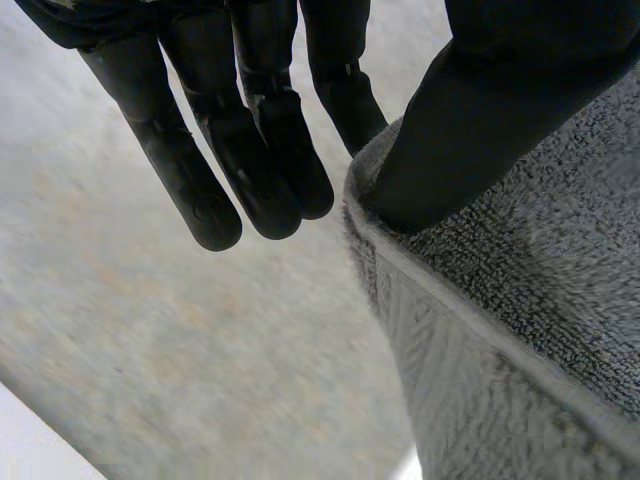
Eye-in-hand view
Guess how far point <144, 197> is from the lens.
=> I'd estimate 68.6 centimetres.
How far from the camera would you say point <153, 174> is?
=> Depth: 69.5 centimetres.
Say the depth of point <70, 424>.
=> That's 60.9 centimetres.
